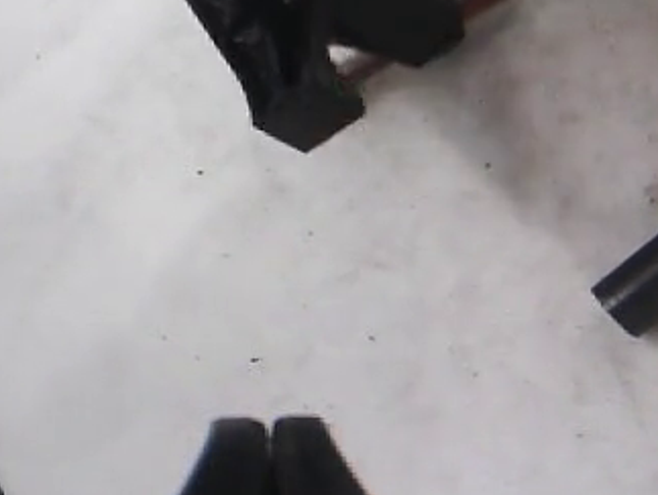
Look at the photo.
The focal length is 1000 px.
- How far away from the viewer does the spot at pixel x=56, y=245 sit in metres? Answer in JSON.
- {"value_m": 0.415}
- Depth estimate for the spot at pixel x=491, y=37, please. (Unit: metres) Answer in JSON.
- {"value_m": 0.324}
- Say whether the spot at pixel x=555, y=174 is located less than 0.61 m from the camera that shot this. Answer in JSON.
- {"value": true}
- Which has the larger depth value, the spot at pixel x=265, y=163 or the spot at pixel x=414, y=398? Answer in JSON.
- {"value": "spot at pixel x=265, y=163"}
